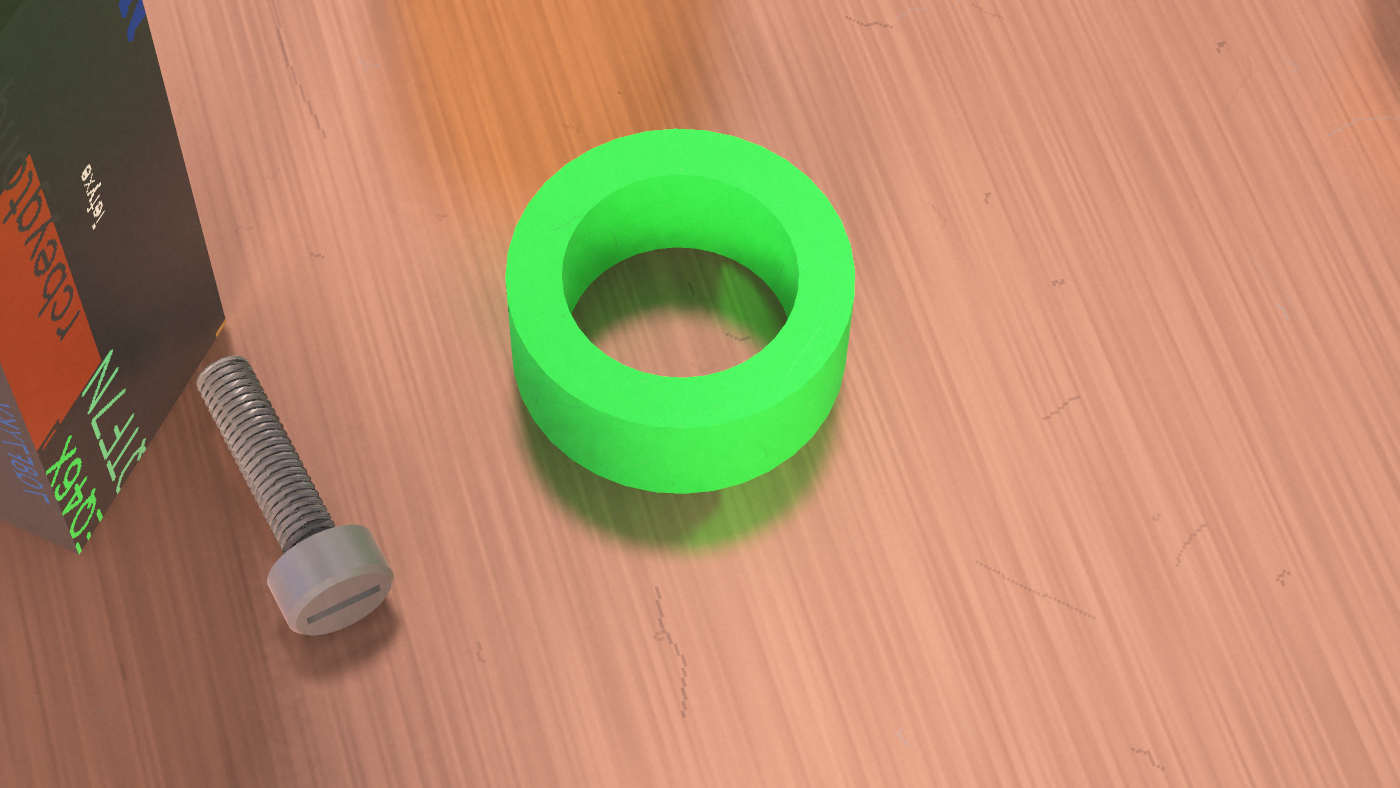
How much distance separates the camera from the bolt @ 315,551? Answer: 362mm
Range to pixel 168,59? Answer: 417mm
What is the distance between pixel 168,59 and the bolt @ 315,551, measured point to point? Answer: 94mm
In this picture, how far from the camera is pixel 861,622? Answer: 375mm
